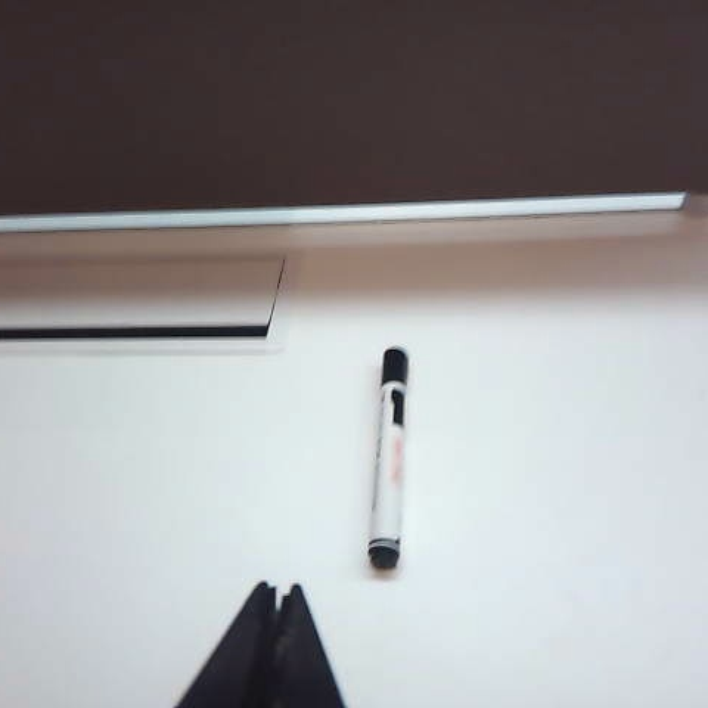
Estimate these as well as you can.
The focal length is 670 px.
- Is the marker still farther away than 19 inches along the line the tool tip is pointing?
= no
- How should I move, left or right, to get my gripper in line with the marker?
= right
